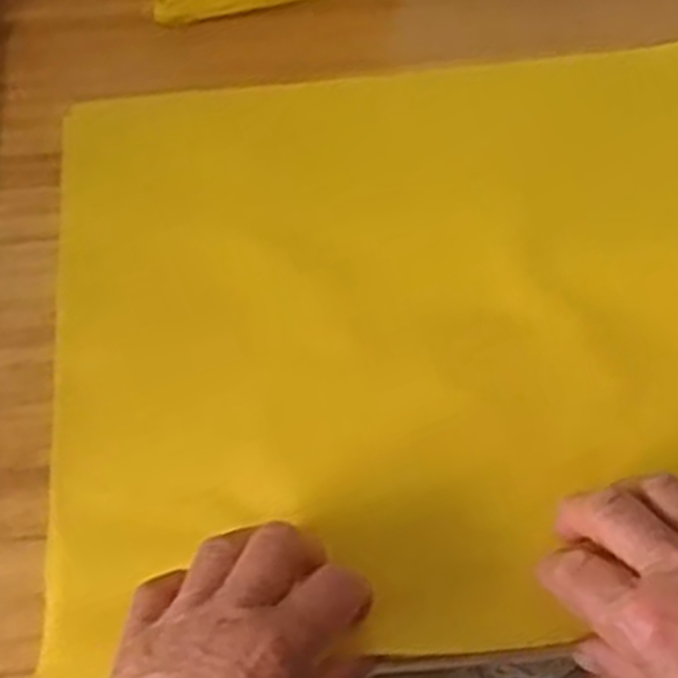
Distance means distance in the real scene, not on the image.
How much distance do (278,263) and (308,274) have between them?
0.01 metres

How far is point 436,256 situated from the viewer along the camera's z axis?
481 mm

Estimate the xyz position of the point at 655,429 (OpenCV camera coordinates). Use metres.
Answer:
(0.138, 0.039, 0.434)

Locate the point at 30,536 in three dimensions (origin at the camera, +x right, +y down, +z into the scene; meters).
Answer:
(-0.128, 0.084, 0.457)

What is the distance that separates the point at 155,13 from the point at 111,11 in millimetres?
33

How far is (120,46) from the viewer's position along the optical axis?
22.97 inches

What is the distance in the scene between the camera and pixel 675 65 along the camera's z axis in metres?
0.51

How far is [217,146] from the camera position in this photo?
0.50 m

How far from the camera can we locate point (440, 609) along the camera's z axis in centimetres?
41.5

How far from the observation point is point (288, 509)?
0.45 metres

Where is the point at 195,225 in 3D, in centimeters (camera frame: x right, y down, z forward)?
(-6.5, -5.2, 49.8)

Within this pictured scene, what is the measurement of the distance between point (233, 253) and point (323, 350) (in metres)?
0.06

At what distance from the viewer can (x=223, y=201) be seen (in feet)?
1.64

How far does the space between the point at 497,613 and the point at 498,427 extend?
3.30 inches

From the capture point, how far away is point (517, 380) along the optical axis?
456 mm

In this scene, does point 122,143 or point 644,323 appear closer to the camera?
point 644,323

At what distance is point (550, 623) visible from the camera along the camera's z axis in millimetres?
401

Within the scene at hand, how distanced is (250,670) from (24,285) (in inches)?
9.68

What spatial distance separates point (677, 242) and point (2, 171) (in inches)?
13.19

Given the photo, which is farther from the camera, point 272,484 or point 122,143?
point 122,143
